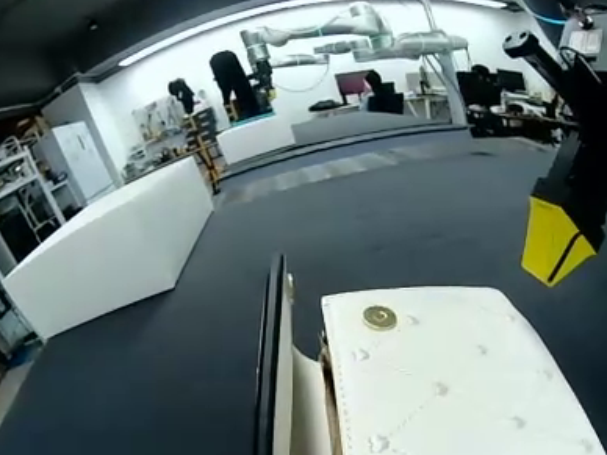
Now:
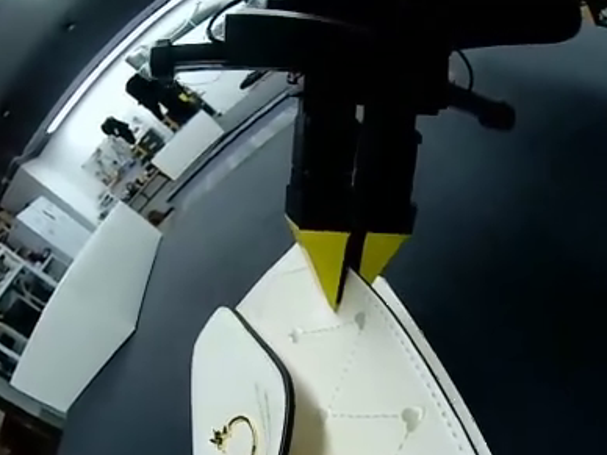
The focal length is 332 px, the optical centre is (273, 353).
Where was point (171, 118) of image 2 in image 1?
[235, 106]
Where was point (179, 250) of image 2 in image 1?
[241, 232]
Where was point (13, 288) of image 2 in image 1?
[17, 195]
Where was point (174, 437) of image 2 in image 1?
[232, 419]
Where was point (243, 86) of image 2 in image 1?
[311, 109]
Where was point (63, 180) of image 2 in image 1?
[109, 116]
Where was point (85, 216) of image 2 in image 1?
[112, 159]
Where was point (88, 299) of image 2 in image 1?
[141, 232]
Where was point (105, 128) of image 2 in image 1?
[171, 87]
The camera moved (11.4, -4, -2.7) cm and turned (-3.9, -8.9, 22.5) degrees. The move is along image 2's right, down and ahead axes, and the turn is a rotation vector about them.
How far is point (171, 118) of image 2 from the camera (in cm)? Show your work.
Match in image 1: (235, 106)
Lens distortion: too large to triangulate
Estimated depth ≈ 350.4 cm
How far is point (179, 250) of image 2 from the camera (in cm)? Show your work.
Match in image 1: (241, 232)
Lens distortion: too large to triangulate
Estimated depth ≈ 57.8 cm
